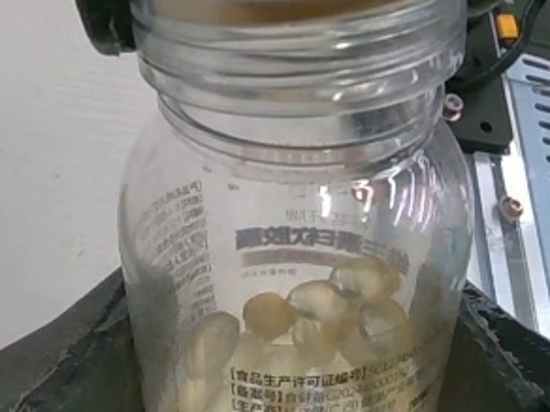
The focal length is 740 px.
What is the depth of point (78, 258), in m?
0.26
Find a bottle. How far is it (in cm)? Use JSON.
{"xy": [296, 217], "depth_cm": 8.8}
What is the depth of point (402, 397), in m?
0.10
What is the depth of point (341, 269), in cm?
9.1
